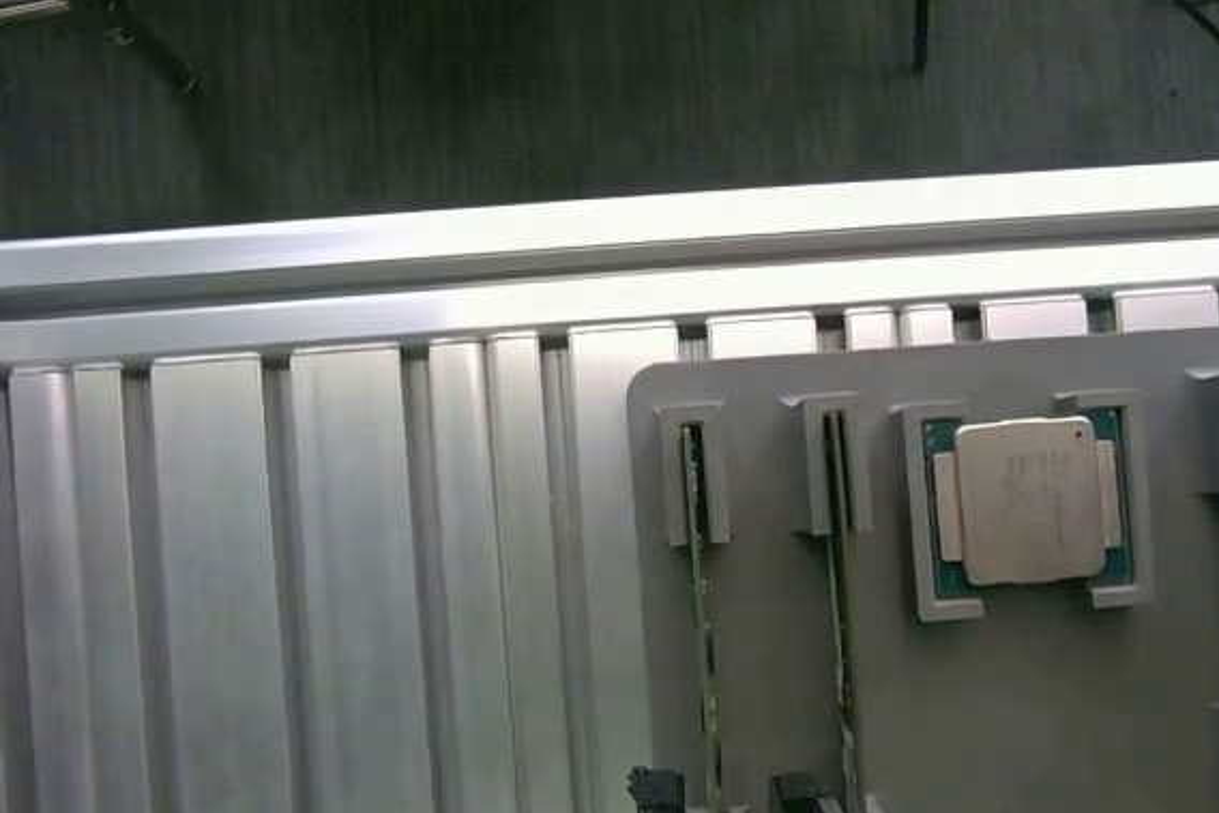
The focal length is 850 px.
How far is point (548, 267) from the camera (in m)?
0.245
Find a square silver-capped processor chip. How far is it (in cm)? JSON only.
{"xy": [1026, 500], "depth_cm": 22.2}
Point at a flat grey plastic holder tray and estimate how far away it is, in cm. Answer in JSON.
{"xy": [1009, 754], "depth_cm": 23.4}
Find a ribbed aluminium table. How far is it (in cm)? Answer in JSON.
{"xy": [322, 670], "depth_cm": 23.7}
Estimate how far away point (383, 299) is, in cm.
24.0
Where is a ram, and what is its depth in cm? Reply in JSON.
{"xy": [705, 648], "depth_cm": 21.8}
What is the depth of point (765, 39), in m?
1.110
